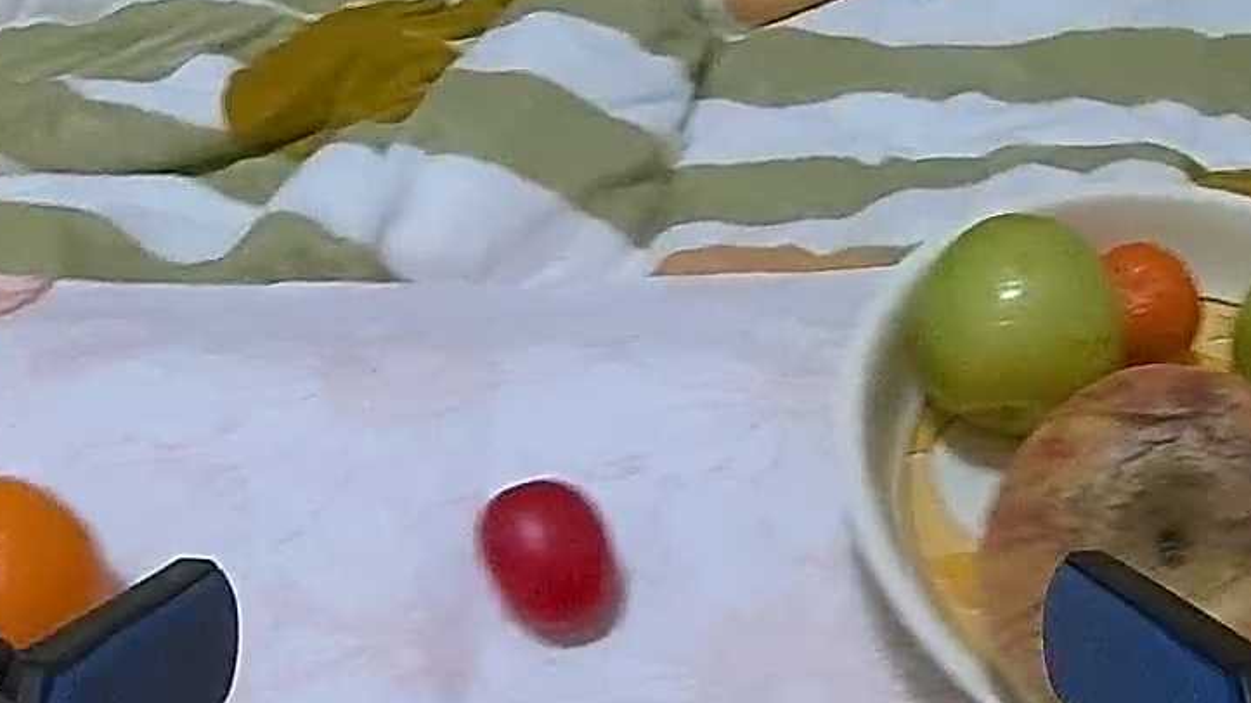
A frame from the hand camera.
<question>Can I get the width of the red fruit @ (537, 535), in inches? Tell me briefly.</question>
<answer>Edge to edge, the red fruit @ (537, 535) spans 1 inch.</answer>
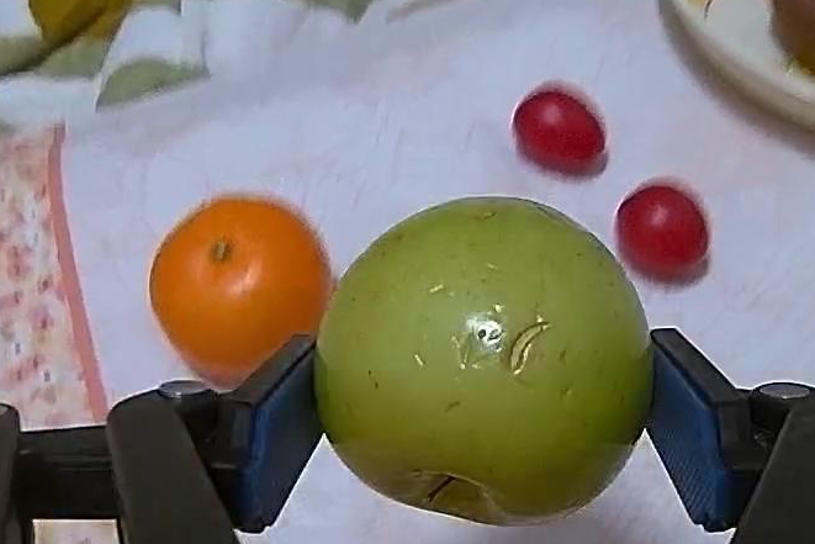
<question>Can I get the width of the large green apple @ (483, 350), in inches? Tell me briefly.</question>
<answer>Edge to edge, the large green apple @ (483, 350) spans 2 inches.</answer>
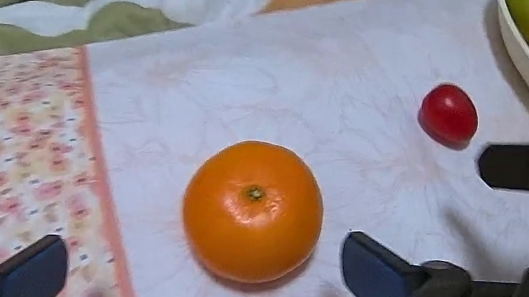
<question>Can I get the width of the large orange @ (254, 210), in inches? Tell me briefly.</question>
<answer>Edge to edge, the large orange @ (254, 210) spans 2 inches.</answer>
